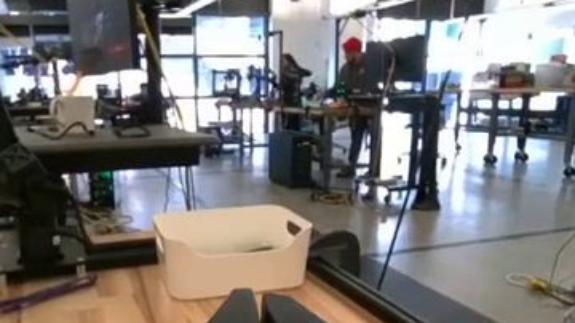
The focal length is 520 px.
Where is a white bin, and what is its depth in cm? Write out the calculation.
Location: (219, 264)
Endpoints: (160, 258), (308, 242)
Apparent span = √((308 - 160)² + (258 - 242)²) = 149 px
Real span ≈ 18.9 cm
Distance = focal length · real span / apparent span = 520 · 18.9 / 149 = 66.0 cm
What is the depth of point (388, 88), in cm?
430.4
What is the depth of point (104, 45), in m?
1.17
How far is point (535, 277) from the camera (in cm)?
276.6
